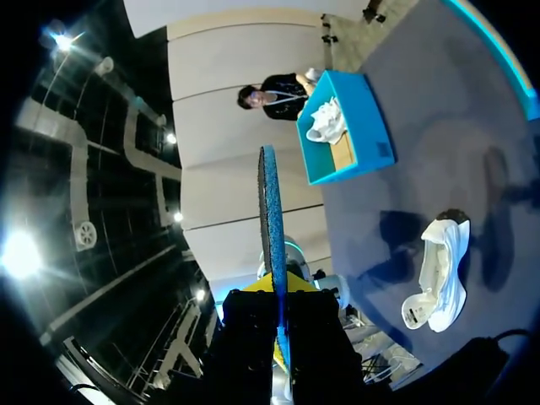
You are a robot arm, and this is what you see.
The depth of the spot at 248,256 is 188 cm.
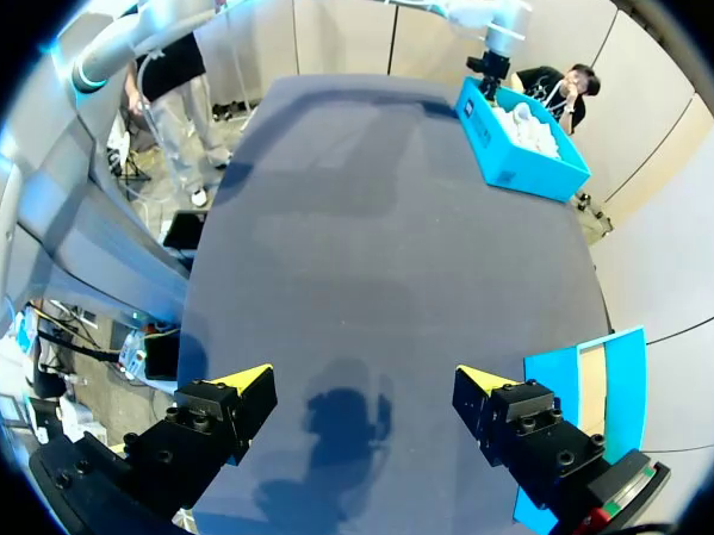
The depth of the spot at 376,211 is 49 cm.
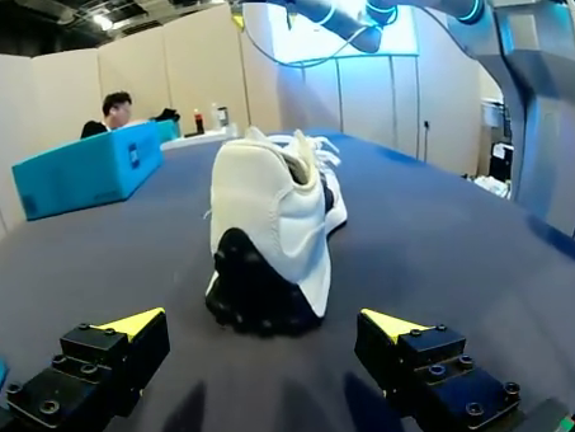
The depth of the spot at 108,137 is 41 cm.
